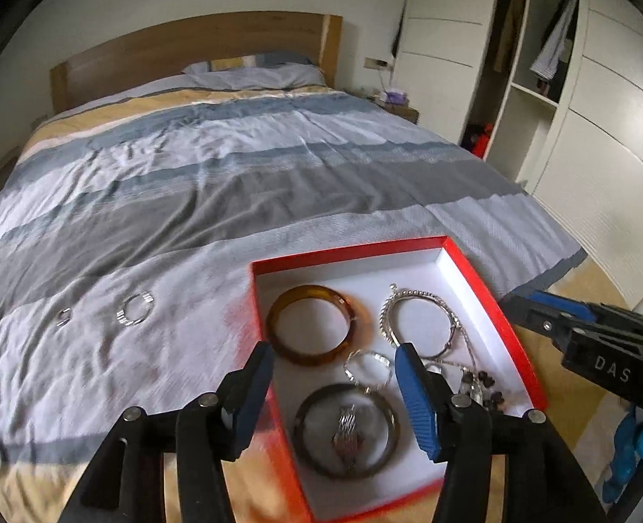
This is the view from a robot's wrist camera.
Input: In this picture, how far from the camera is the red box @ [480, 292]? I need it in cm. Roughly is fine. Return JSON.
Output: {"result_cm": 23}
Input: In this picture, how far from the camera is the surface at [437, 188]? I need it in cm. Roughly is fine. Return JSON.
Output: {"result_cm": 43}
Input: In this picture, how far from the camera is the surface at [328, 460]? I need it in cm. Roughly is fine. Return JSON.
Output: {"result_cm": 15}
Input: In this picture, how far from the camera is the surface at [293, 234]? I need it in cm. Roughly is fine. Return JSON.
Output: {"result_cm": 31}
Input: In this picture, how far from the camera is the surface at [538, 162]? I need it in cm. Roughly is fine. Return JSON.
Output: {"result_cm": 89}
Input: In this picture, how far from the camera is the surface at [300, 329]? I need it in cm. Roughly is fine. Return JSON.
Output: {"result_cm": 22}
